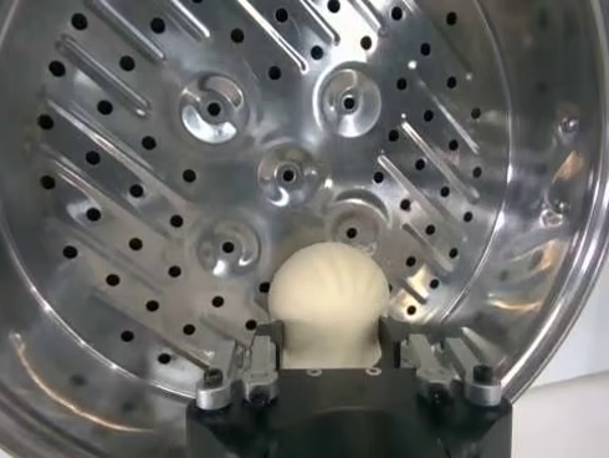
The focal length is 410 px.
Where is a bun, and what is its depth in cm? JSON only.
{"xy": [327, 291], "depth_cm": 22.3}
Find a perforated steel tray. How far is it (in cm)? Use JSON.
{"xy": [164, 188], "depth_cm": 20.8}
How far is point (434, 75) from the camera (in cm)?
23.1
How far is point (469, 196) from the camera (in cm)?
25.7
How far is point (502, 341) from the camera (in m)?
0.22
